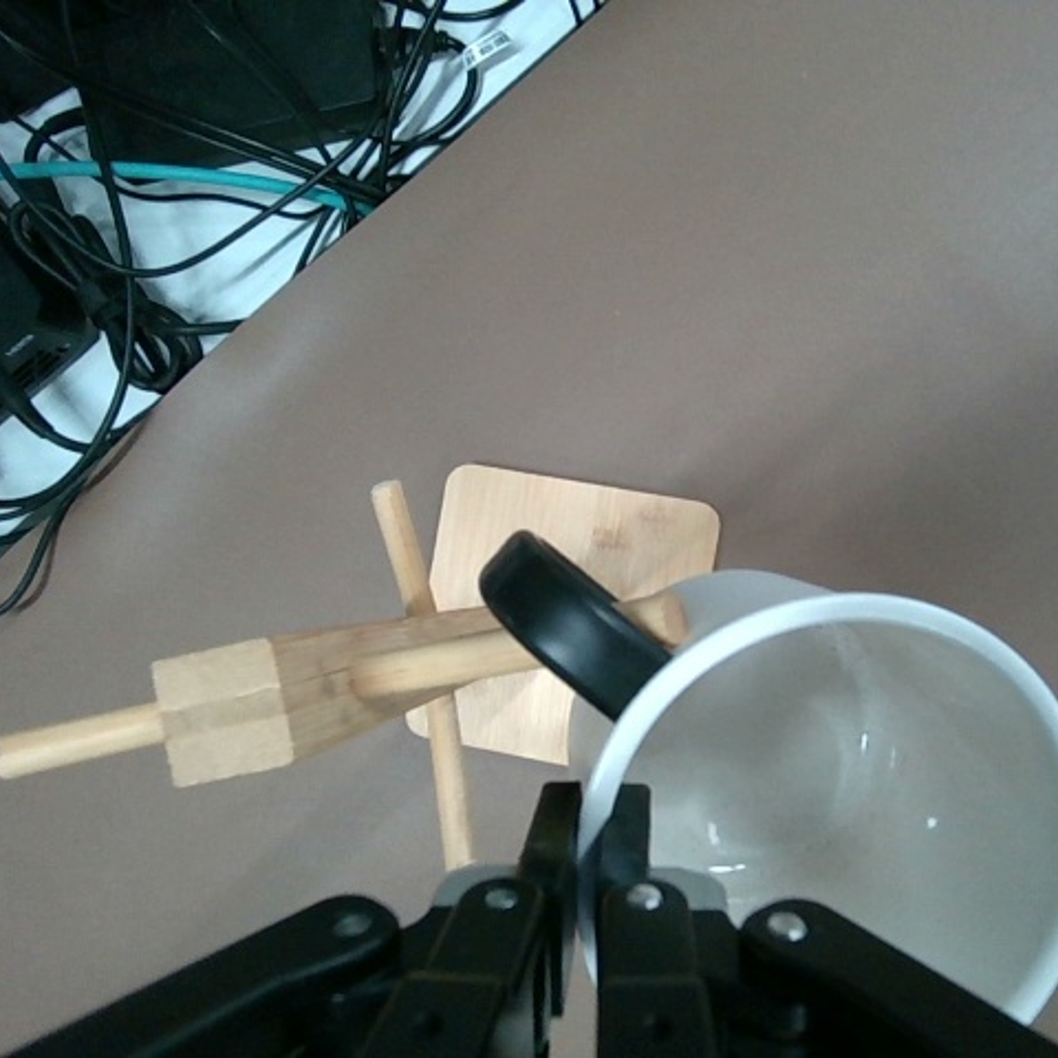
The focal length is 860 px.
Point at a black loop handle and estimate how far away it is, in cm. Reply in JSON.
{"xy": [538, 594], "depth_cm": 15.6}
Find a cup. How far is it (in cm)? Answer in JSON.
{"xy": [851, 750], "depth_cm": 22.7}
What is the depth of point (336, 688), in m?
0.170
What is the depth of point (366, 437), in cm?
51.7
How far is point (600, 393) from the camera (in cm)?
50.4
